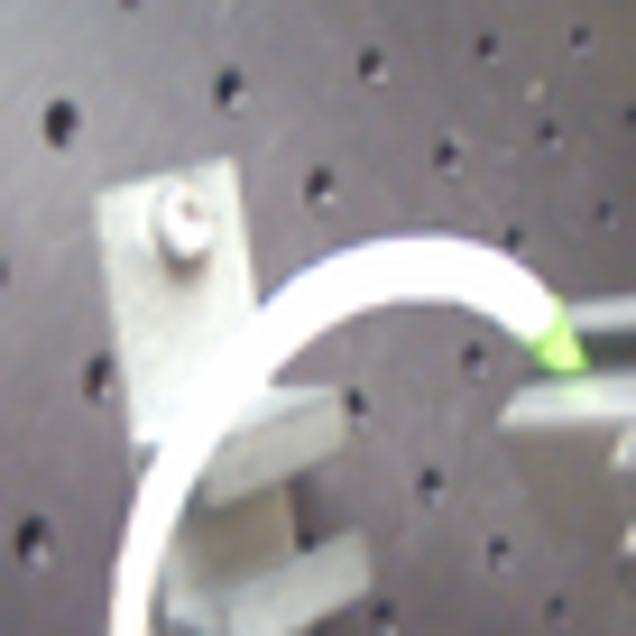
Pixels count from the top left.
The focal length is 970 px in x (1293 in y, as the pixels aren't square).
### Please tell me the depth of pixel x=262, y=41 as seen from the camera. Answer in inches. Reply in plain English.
The range from the camera to pixel x=262, y=41 is 7.5 inches.

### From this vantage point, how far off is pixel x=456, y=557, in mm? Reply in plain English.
The z-distance from the camera to pixel x=456, y=557 is 215 millimeters.

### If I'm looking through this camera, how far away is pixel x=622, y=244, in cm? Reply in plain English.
Looking through the camera, pixel x=622, y=244 is about 25.1 centimeters away.

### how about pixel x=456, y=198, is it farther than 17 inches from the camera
no

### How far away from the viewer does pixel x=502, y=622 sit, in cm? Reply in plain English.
Pixel x=502, y=622 lies at roughly 22.3 centimeters from the camera.

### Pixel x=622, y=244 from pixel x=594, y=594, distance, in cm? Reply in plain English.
Measured in 3D, the distance from pixel x=622, y=244 to pixel x=594, y=594 is 7.0 centimeters.

